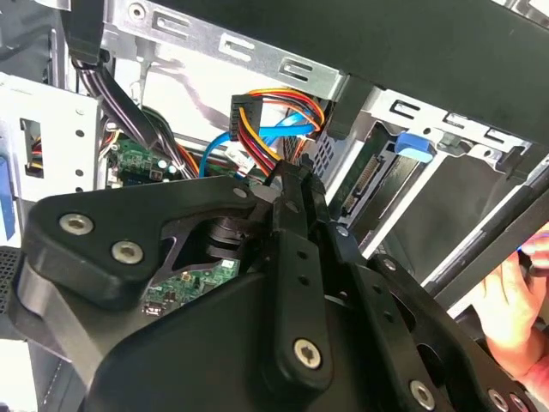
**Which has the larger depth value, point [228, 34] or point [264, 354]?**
point [228, 34]

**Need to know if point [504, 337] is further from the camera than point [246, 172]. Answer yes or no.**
yes

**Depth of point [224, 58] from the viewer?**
11.8 centimetres

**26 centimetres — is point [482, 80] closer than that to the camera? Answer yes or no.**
yes

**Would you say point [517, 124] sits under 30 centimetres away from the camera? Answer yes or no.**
yes

